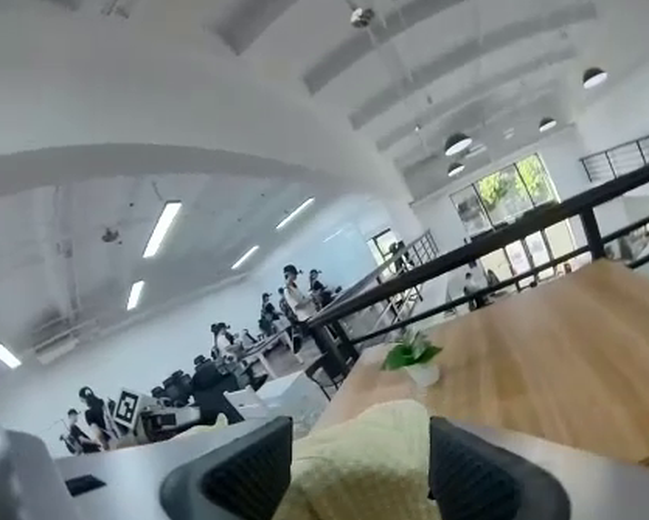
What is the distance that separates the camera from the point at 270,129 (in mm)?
2011

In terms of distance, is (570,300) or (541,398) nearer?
(541,398)

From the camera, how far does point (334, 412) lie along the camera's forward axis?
73.8 centimetres

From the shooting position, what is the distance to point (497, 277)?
700.5cm

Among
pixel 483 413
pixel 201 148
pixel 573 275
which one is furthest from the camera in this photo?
pixel 201 148

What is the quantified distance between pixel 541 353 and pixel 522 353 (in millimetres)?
57

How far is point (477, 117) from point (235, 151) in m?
6.774

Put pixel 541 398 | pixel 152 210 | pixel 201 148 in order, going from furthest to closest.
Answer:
pixel 152 210, pixel 201 148, pixel 541 398

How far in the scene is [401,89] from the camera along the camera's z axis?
13.030 ft

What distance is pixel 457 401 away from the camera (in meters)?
0.457

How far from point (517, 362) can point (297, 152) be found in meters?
2.280

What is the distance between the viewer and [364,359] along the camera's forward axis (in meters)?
1.089

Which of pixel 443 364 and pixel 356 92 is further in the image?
pixel 356 92

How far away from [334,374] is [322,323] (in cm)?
63.7

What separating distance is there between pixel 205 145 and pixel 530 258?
9.259 m

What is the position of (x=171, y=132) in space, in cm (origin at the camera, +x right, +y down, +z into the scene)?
(-83.1, -70.7, 114.5)

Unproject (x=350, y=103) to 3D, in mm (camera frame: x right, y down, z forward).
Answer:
(388, -2911, 4053)

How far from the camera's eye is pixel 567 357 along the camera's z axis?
33.8cm

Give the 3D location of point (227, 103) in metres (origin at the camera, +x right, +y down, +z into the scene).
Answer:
(-0.768, -1.227, 1.683)

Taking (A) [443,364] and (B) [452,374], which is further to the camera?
(A) [443,364]

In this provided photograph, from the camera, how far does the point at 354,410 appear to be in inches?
26.84

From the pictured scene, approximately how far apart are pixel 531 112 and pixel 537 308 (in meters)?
7.677

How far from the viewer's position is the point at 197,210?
15.642 feet
